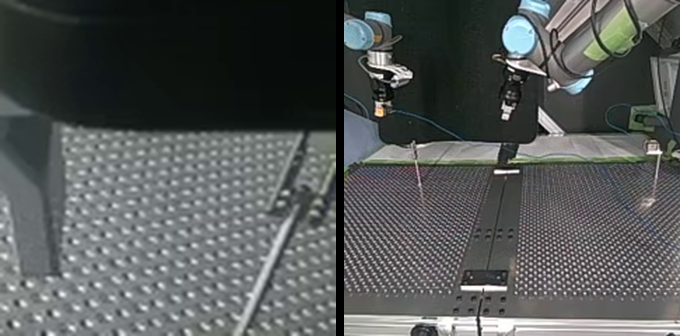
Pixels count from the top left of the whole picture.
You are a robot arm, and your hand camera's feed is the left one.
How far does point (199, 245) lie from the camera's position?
2.279 feet

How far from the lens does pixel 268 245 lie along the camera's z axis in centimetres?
72.5

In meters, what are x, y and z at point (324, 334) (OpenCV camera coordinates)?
(0.102, 0.108, 0.648)

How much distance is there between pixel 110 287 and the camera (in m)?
0.62

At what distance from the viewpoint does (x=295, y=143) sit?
35.17 inches

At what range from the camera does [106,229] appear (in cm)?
67.7

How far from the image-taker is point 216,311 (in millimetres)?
632

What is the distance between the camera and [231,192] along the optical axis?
0.78m

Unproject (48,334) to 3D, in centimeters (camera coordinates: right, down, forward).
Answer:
(-6.8, 9.4, 56.2)

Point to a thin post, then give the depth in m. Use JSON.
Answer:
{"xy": [258, 295], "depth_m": 0.569}

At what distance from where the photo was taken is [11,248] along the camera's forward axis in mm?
621
